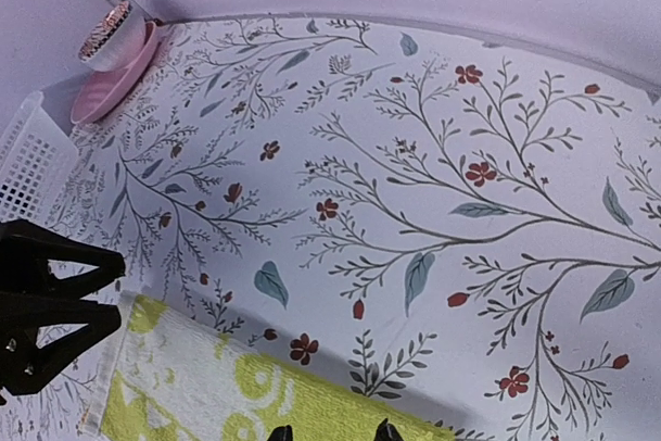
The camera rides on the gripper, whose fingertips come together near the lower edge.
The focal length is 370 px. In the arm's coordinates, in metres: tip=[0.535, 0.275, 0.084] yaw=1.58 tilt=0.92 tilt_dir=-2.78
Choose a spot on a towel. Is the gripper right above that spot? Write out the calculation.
Towel: pixel (188, 404)
Going straight down, the gripper lands at: (401, 421)
Offset right in the picture ≈ -0.123 m
Offset up in the picture ≈ 0.006 m
Picture right, in the arm's axes = (cos(yaw), sin(yaw)) = (cos(1.58), sin(1.58)) = (-0.009, 1.000)
Picture up, in the arm's axes = (-sin(yaw), cos(yaw)) = (-1.000, -0.009)
Move = offset right × picture right + offset up × picture up = -0.123 × (-0.009, 1.000) + 0.006 × (-1.000, -0.009) = (-0.005, -0.123) m
Goal = tip + move = (0.535, 0.275) + (-0.005, -0.123) = (0.530, 0.152) m
Length of the move = √((-0.005)² + (-0.123)²) = 0.123 m
Lined up (within 0.02 m)? 0.123 ≥ 0.02, so no
